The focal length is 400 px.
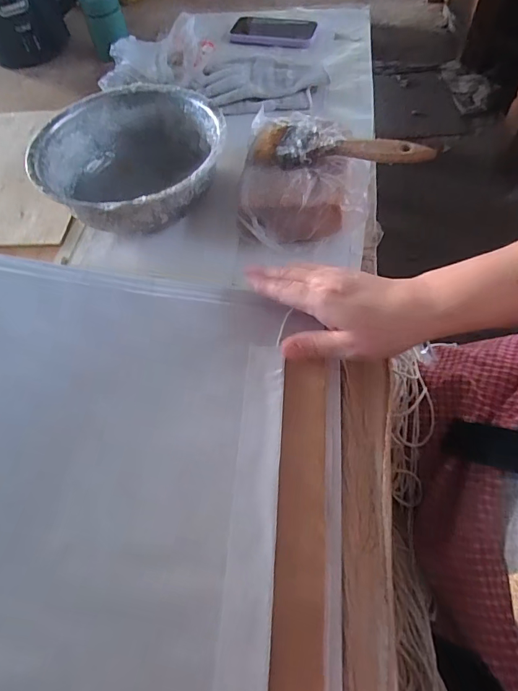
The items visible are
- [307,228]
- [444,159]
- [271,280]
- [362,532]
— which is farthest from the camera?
[444,159]

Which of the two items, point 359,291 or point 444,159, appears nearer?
point 359,291

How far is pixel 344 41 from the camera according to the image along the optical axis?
0.643 meters

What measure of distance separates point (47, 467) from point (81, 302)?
13.7 centimetres

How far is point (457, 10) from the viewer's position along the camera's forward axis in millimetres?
1860

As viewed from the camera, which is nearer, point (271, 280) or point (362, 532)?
point (362, 532)

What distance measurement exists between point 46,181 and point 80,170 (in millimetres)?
88

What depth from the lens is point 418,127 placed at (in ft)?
5.224

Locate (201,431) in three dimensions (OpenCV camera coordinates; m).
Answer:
(-0.045, 0.063, 0.314)

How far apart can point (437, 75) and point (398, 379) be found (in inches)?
71.58

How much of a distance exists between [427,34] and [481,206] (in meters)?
1.282

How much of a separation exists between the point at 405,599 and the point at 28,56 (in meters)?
0.949

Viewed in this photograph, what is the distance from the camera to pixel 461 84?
5.179 feet

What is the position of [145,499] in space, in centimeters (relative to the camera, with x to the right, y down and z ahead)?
(-7.9, 10.4, 28.7)

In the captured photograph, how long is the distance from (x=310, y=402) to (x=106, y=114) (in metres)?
0.440

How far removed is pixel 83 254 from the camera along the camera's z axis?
44.7 cm

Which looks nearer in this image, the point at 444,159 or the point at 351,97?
the point at 351,97

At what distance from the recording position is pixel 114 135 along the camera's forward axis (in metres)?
0.495

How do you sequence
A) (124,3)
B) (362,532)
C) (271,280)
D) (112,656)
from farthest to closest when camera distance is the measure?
(124,3)
(271,280)
(362,532)
(112,656)

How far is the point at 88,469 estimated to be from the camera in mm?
288

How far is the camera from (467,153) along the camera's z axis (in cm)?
138.4

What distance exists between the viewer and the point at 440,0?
1.812 meters

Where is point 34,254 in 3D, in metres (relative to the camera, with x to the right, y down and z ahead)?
(-0.264, -0.108, 0.448)
